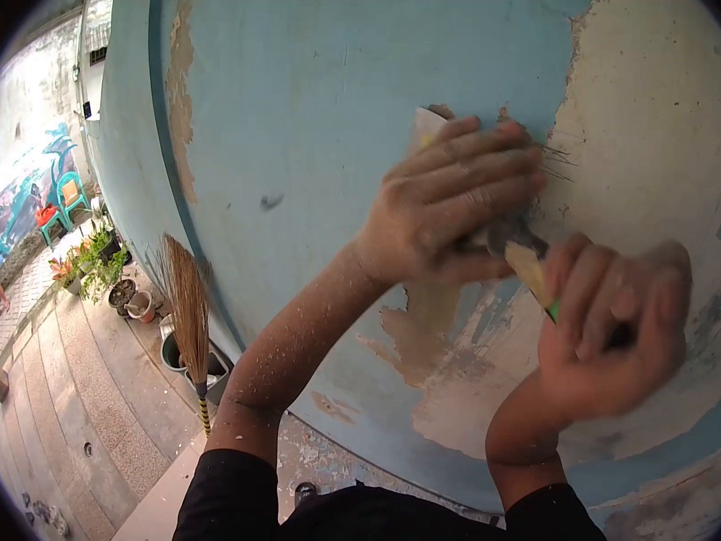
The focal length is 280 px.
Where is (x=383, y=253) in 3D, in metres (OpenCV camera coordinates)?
(0.017, -0.013, 0.205)

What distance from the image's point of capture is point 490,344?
0.969 ft

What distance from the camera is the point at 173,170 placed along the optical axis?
500mm

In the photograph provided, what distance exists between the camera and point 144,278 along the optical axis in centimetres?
210.3

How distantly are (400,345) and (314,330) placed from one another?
0.190 metres

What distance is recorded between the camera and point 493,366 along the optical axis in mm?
315

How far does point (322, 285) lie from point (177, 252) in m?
0.720

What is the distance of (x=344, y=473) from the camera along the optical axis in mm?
1193

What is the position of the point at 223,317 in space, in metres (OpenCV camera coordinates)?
(-0.476, 0.161, 0.870)

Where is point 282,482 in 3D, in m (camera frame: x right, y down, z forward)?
(-0.438, 1.136, 1.132)

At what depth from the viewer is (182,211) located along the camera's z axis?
0.567m

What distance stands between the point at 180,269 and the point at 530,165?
90.6cm

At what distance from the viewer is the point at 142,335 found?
1586mm

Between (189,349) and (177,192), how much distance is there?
1.952 feet

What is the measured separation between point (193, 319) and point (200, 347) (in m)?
0.133

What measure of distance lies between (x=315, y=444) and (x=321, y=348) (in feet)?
4.536

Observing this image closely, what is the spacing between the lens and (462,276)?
0.184 meters

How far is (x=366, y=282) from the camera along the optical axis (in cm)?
22.8
